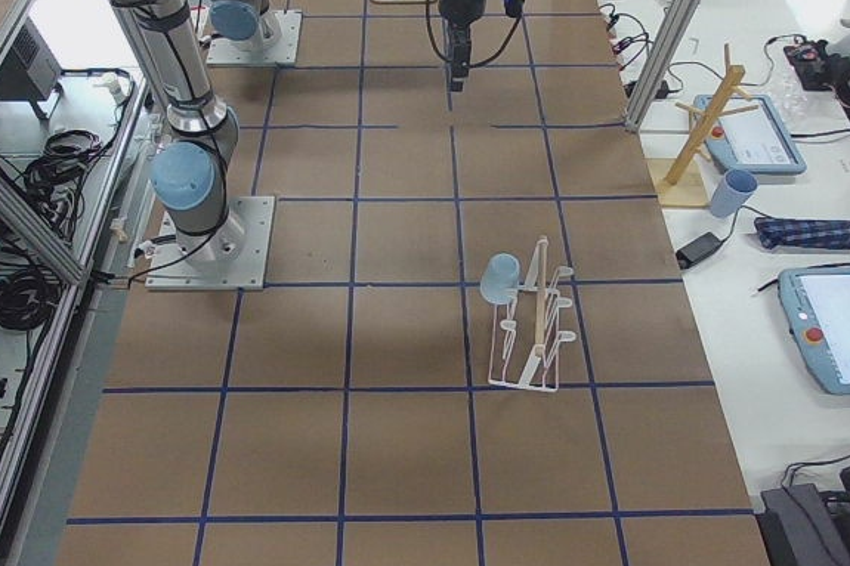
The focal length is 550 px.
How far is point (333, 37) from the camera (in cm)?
161.4
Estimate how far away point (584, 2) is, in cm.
169.5
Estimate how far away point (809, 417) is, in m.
1.106
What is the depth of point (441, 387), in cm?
106.2
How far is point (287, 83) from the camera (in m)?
1.508
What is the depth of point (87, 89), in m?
2.464
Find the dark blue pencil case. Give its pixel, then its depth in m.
(772, 234), 1.304 m
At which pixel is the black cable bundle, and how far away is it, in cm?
(22, 299), 199.4 cm
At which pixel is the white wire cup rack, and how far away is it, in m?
(525, 328), 1.116 m
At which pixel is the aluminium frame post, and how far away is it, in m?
(670, 45), 1.193 m
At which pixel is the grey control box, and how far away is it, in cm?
(30, 71), 219.6 cm
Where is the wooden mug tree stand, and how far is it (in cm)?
(683, 179), 140.0 cm
